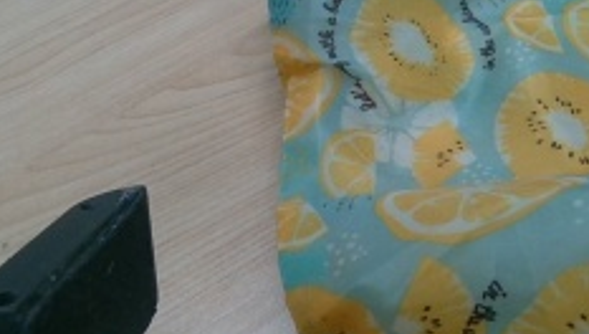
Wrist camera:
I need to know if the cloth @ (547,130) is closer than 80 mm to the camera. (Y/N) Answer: N.
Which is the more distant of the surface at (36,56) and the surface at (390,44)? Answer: surface at (36,56)
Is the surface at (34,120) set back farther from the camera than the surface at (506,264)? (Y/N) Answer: Y.
